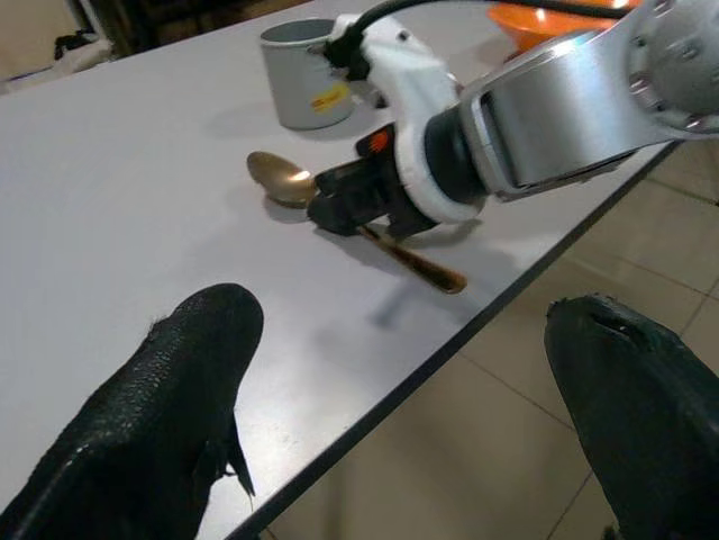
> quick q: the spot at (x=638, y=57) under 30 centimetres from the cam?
Yes
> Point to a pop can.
Not in the image
